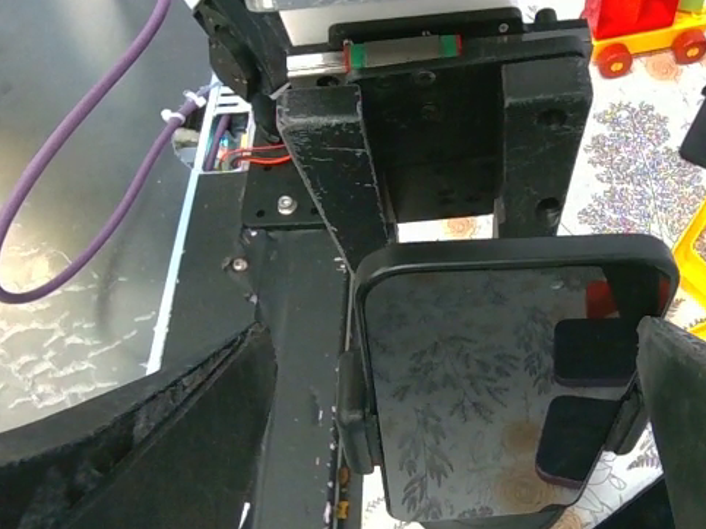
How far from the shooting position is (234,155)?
1.687ft

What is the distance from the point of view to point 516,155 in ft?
0.524

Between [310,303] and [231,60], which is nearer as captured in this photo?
[231,60]

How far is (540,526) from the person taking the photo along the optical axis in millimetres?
348

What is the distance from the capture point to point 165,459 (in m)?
0.100

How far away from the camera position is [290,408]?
415 millimetres

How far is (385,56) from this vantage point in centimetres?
15.6

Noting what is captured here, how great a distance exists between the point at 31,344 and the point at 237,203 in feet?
0.547

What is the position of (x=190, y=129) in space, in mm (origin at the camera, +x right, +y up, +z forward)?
(-128, 110, 538)

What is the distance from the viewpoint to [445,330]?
0.140m

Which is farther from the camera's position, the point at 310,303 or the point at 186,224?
the point at 186,224

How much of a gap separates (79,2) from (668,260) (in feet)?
2.137

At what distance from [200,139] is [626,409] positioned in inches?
17.27

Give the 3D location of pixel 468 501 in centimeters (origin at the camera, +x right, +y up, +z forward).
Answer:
(3.8, -7.7, 20.3)

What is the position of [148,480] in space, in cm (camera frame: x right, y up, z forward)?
(-2.8, -3.0, 9.5)

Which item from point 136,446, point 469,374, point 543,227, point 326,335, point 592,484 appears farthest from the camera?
point 326,335

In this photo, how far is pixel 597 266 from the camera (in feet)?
0.405

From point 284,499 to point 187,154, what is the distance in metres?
0.279

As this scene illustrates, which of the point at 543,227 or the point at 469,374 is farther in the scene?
the point at 543,227

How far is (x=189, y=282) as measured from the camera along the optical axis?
1.534 feet

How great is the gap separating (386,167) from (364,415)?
0.222 ft

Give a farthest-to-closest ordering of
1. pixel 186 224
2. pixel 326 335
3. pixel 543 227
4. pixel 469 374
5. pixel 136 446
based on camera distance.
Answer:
pixel 186 224 > pixel 326 335 > pixel 543 227 > pixel 469 374 > pixel 136 446
